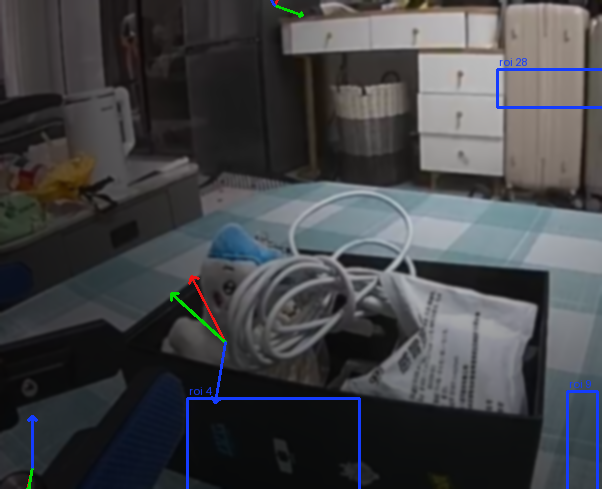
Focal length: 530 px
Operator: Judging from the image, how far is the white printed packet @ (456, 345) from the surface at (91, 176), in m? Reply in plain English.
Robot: 1.03 m or so.
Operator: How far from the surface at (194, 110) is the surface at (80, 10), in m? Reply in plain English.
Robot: Straight line: 1.26 m.
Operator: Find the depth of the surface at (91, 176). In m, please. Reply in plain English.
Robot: 1.07 m, roughly.
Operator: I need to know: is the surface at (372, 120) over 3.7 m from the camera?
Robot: Nope
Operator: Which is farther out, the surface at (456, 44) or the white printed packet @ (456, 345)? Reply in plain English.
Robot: Farther: the surface at (456, 44)
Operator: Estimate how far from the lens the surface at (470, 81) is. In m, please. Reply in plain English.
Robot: Maybe 1.83 m.
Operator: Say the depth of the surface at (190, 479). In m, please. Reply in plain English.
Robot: It's about 0.24 m away.
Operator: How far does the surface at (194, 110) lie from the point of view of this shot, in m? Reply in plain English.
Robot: Looks like 2.64 m.
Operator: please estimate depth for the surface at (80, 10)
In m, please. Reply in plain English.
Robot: Looks like 2.98 m.
